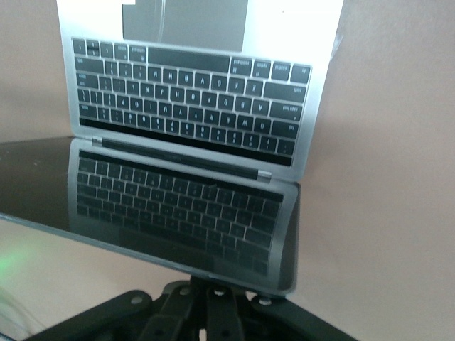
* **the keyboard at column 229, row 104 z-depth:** 29.0 centimeters
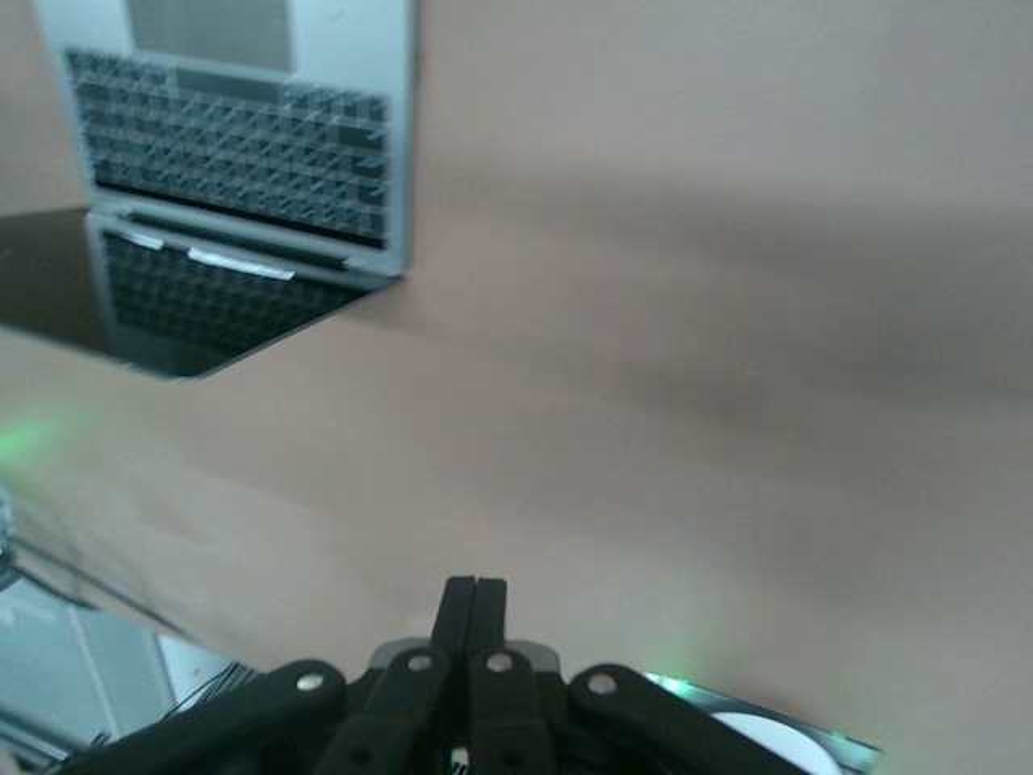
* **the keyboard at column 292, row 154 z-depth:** 43.7 centimeters
